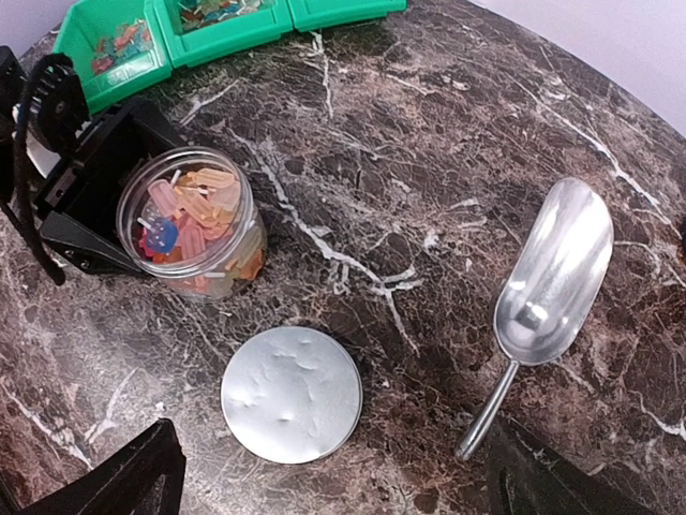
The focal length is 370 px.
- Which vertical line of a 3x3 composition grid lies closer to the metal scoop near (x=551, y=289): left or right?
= right
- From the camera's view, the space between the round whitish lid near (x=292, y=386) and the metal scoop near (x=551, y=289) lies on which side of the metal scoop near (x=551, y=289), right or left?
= left
